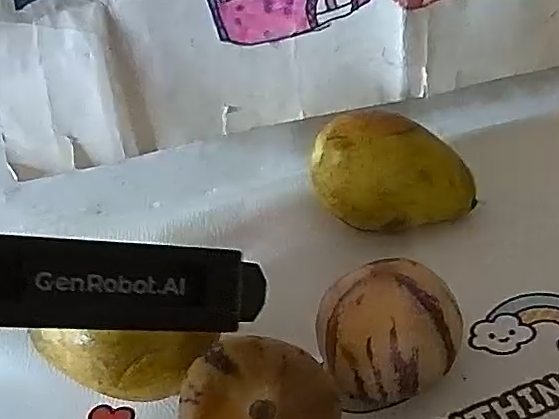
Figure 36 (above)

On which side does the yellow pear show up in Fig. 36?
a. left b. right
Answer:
b
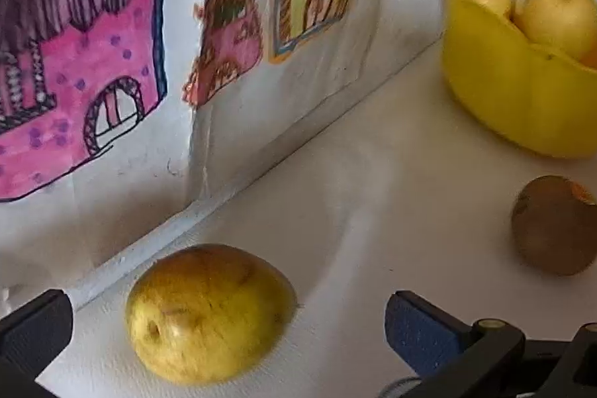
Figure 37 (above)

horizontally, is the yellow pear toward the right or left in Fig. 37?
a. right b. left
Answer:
b
